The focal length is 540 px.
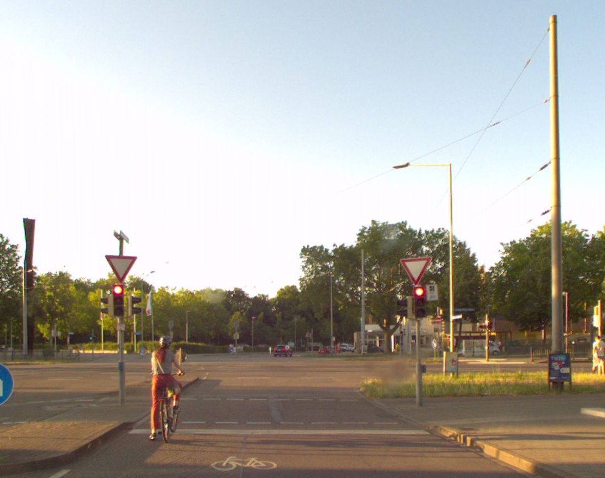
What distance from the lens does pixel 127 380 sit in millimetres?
22646

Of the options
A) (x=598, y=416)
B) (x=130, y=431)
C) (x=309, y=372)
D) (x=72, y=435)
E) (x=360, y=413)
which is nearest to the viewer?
(x=72, y=435)

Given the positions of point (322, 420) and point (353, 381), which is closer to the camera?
point (322, 420)

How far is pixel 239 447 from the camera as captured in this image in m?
7.92

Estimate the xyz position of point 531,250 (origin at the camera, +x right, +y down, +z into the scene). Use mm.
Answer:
(28345, 1919, 70652)

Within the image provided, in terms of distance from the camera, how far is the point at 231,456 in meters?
7.25

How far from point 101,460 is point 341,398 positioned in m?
10.2

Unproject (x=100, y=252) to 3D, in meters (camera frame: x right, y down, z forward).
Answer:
(-5.23, 0.34, 13.63)

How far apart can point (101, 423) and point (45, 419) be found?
253cm

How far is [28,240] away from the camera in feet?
228

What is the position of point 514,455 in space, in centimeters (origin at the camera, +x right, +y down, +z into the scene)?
(282, 286, 703)

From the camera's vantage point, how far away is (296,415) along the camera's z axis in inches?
471

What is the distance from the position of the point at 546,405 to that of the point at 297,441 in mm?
7429

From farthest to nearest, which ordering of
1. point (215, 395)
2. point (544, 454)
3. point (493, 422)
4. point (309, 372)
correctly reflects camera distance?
point (309, 372), point (215, 395), point (493, 422), point (544, 454)

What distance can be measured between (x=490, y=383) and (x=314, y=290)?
4827 centimetres

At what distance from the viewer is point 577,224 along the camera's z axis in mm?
74972

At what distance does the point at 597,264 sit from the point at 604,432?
215 ft

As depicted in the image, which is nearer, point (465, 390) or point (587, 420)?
point (587, 420)

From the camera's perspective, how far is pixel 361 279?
6642 centimetres

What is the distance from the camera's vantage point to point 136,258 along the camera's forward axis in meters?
14.2

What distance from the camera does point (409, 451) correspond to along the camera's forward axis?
7.70 metres

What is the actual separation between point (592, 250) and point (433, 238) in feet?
61.9

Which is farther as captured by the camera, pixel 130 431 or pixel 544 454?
pixel 130 431
